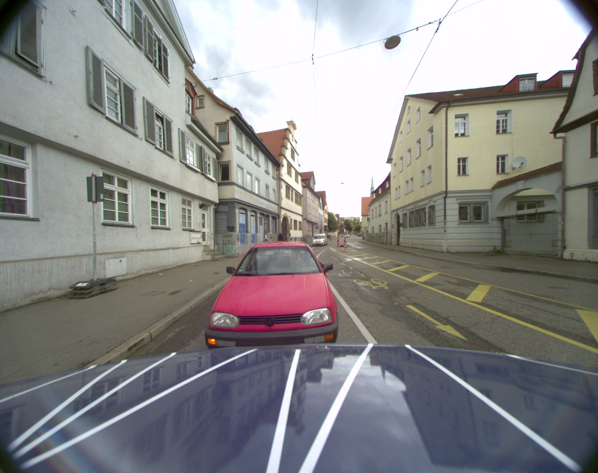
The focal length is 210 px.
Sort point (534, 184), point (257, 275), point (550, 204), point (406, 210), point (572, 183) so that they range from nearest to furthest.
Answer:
point (257, 275), point (572, 183), point (534, 184), point (550, 204), point (406, 210)

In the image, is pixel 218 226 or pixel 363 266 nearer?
pixel 363 266

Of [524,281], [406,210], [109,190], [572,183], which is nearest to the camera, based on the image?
[109,190]

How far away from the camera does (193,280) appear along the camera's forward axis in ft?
24.5

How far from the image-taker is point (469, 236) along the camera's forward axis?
15350 mm

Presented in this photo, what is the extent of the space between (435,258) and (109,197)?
671 inches

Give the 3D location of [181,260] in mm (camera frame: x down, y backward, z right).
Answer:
(1012, -9858, -5589)

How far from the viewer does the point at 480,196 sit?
15.2 meters

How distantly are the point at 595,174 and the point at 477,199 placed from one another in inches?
228

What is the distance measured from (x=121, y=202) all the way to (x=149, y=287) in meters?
3.12

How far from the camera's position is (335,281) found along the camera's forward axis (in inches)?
288

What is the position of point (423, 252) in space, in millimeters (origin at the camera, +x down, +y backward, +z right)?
(1087, -16863, 9880)

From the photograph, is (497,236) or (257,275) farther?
(497,236)

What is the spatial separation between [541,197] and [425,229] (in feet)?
24.1

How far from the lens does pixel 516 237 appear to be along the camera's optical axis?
49.1 feet

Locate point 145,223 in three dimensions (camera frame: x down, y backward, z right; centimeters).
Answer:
(-56, -778, -574)

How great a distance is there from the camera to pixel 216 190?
13499 millimetres

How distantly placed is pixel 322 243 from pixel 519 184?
20.0m

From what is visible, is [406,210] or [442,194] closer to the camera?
[442,194]

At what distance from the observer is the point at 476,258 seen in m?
12.8

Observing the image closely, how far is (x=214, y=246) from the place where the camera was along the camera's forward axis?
1353cm

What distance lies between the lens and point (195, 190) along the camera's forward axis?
1089 cm

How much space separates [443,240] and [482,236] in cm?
261
